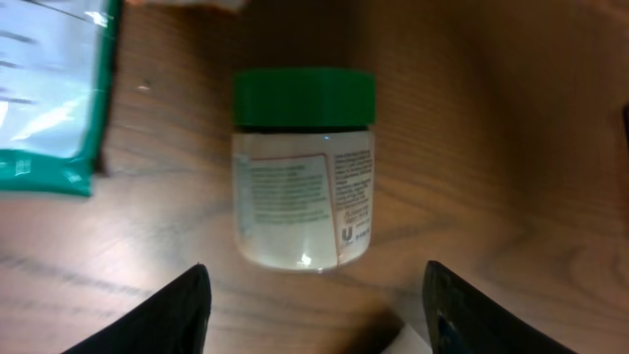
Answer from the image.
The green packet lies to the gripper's left.
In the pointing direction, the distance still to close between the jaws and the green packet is 3 inches.
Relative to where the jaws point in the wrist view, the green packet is 3 inches up.
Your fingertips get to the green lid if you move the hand 0 inches to the left, 2 inches up and 2 inches forward.
